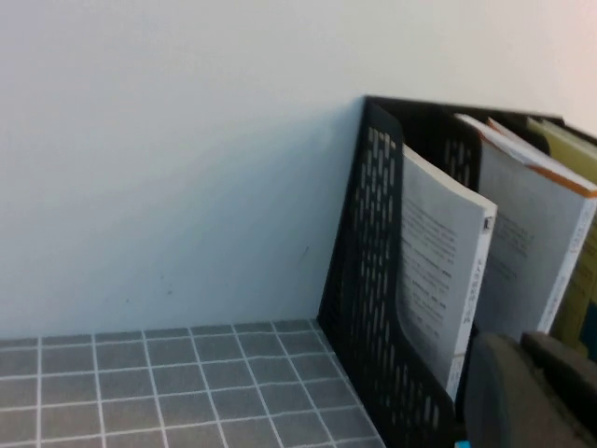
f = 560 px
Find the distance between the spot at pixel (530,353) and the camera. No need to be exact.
10 centimetres
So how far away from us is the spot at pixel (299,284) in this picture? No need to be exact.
67 centimetres
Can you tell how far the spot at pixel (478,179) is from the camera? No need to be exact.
55 centimetres
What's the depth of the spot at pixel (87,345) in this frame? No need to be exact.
57 centimetres
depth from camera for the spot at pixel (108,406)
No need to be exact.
50 centimetres
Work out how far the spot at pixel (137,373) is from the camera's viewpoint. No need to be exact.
55 centimetres
